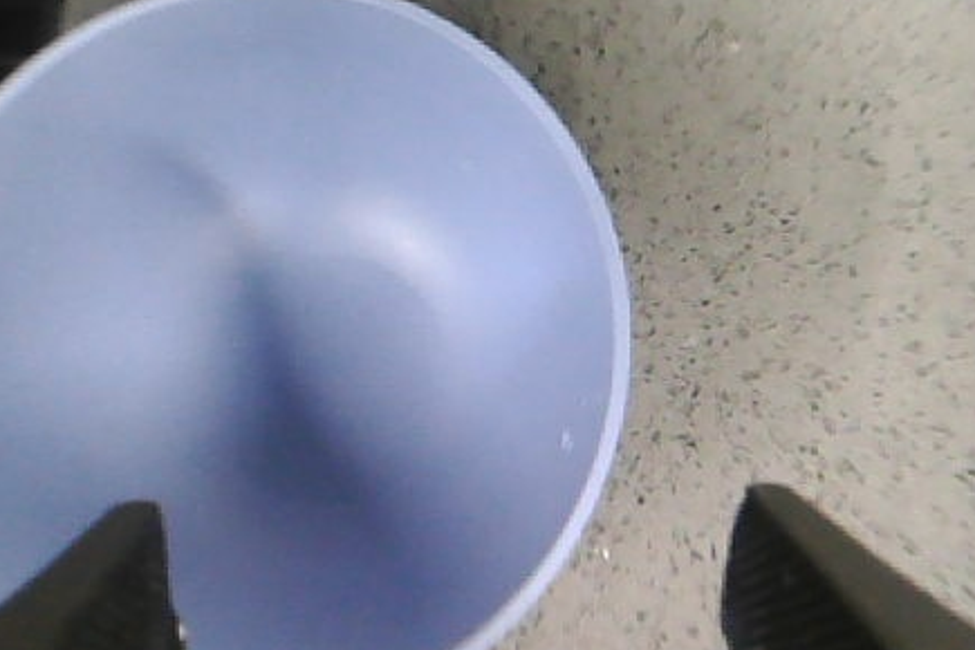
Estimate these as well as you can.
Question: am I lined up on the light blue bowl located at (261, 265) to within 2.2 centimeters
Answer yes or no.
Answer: no

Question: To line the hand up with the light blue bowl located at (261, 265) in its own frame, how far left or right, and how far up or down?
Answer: left 4.8 centimeters / down 2.4 centimeters

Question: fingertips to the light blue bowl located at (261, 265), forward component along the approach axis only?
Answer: 16.3 centimeters

